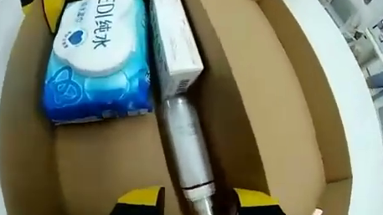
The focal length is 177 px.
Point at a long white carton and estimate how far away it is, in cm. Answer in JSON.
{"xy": [174, 50], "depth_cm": 12.9}
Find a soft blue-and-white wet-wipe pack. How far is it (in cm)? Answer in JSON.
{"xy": [96, 55], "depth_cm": 11.3}
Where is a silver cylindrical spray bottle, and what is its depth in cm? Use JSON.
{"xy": [185, 154], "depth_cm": 14.0}
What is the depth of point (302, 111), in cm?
17.1
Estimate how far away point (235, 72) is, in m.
0.108
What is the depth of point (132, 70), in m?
0.127
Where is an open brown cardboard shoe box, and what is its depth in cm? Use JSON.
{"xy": [279, 82], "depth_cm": 15.2}
